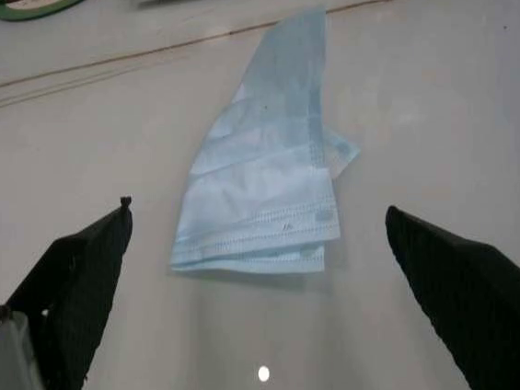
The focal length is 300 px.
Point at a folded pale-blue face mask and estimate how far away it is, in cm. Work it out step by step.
Pixel: (267, 194)
Edges: (208, 130), (349, 162)
Size in pixels = √((349 - 208)² + (162 - 130)²) = 145 px
True size ≈ 9.2 cm
Depth = focal length · true size / size in pixels = 300 · 9.2 / 145 = 19.0 cm
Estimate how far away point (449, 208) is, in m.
0.16
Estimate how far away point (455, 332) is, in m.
0.08
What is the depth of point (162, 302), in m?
0.16
